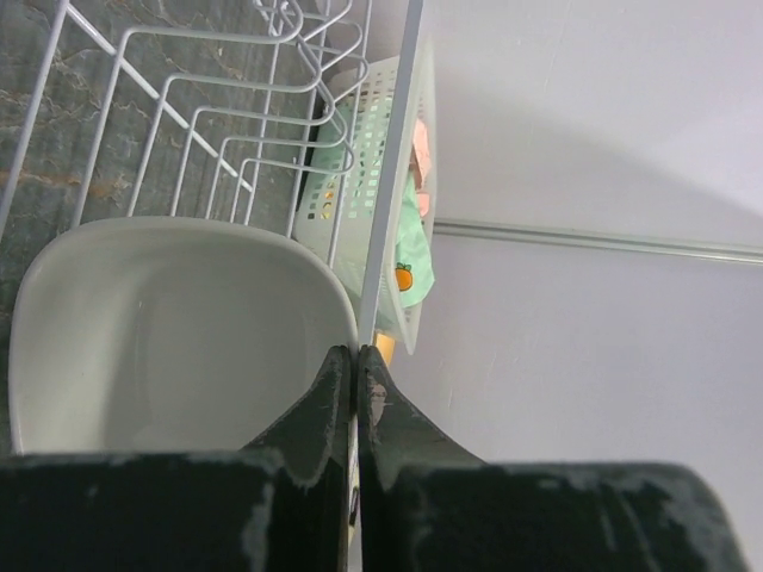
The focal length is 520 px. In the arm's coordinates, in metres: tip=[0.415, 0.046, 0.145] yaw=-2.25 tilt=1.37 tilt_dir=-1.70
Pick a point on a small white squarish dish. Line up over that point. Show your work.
Small white squarish dish: pixel (183, 316)
Going straight down, the gripper lands at: (110, 326)
Offset right in the picture ≈ 0.009 m
Offset up in the picture ≈ 0.001 m
Picture right, in the arm's axes = (cos(yaw), sin(yaw)) = (cos(-2.25), sin(-2.25)) = (-0.628, -0.778)
Picture up, in the arm's axes = (-sin(yaw), cos(yaw)) = (0.778, -0.628)
Move = offset right × picture right + offset up × picture up = 0.009 × (-0.628, -0.778) + 0.001 × (0.778, -0.628) = (-0.005, -0.008) m
Target = tip + move = (0.415, 0.046) + (-0.005, -0.008) = (0.410, 0.038) m
Length of the move = √((-0.005)² + (-0.008)²) = 0.009 m
Lined up to begin with (within 0.02 m)? 0.009 < 0.02, so yes
